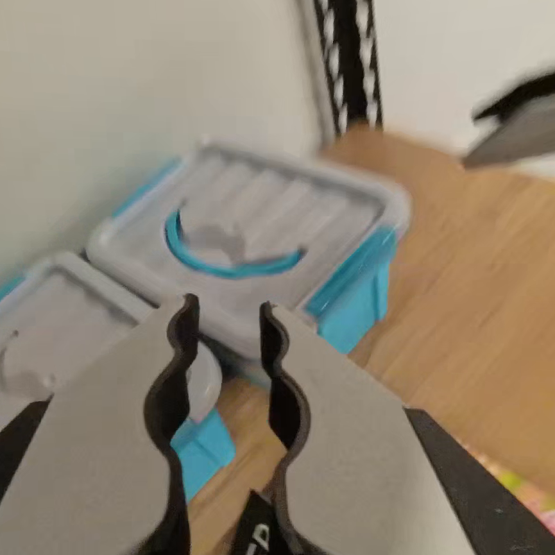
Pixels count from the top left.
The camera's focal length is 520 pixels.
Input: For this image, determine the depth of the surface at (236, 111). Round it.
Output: Around 19 inches
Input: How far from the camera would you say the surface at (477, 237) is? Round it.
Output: Around 17 inches
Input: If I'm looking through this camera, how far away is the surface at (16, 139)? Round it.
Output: Around 14 inches
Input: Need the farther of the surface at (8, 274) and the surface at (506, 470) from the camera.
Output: The surface at (8, 274)
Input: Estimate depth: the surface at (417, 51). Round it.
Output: Around 24 inches
